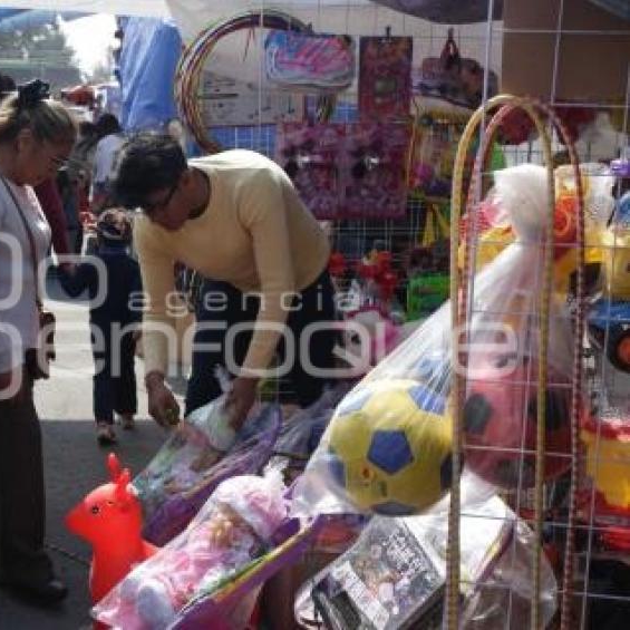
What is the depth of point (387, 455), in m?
2.387
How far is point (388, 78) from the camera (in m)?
4.906
